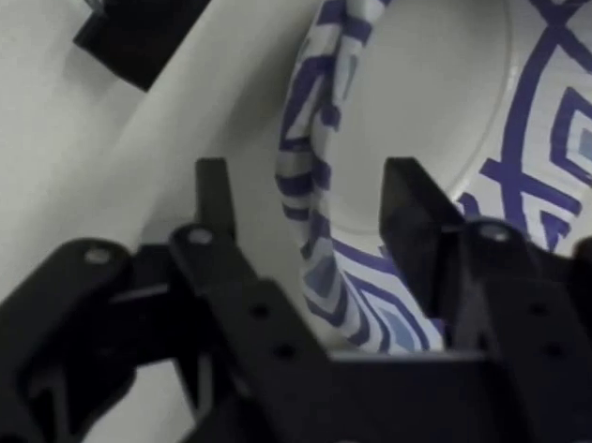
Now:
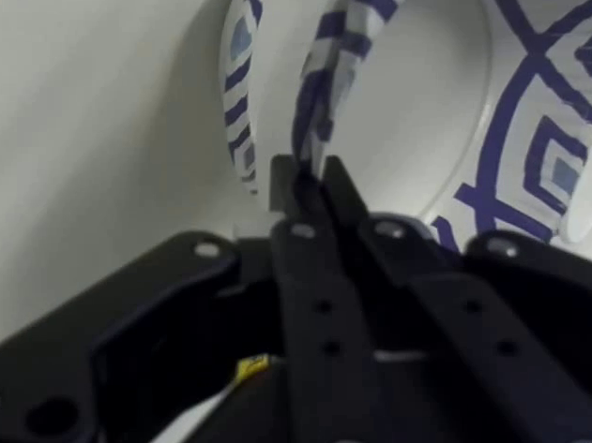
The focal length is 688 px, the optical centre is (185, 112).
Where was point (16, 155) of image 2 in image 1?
out of view
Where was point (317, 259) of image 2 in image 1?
on the gripper
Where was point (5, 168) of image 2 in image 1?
out of view
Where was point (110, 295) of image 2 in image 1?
on the gripper
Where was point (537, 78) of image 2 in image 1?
moved
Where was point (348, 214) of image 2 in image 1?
on the gripper
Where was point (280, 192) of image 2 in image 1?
on the gripper
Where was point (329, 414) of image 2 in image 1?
on the gripper
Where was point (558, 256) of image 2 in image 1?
on the gripper
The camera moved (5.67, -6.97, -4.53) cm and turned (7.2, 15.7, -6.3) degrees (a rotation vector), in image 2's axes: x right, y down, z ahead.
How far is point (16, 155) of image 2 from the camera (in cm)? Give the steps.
In image 1: out of view, so can't triangulate
Depth: about 24.3 cm
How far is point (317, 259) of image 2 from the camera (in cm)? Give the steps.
In image 1: it moves with the camera, so can't triangulate
Depth: about 11.7 cm
